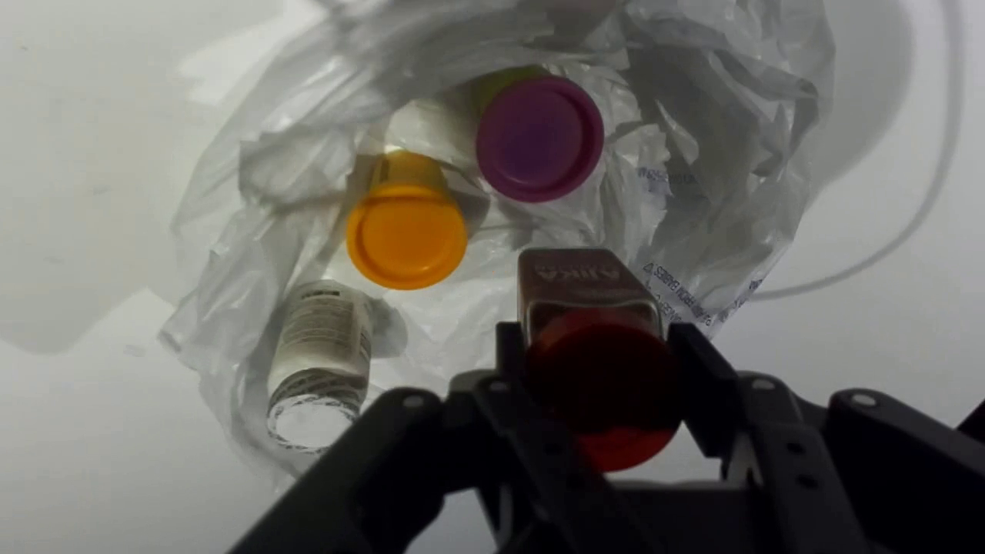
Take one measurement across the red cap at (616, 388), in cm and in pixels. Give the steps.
True span ≈ 4.4 cm
Endpoints: (555, 319), (666, 444)
Span in the image = √((666 − 555)² + (444 − 319)²) = 167 px
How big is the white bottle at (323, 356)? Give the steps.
True span ≈ 8.6 cm
Endpoints: (302, 450), (340, 284)
Span in the image = √((340 − 302)² + (450 − 284)²) = 170 px
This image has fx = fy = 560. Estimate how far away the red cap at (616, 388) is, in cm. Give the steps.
Depth = focal length × true span ÷ span in the image = 560 × 4.4 ÷ 167 = 14.8 cm
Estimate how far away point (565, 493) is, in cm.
8.6
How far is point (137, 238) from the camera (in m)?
0.281
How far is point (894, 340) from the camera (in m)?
0.399
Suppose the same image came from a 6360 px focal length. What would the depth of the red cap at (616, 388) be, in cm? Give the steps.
Depth = focal length × true span ÷ span in the image = 6360 × 4.4 ÷ 167 = 167.6 cm
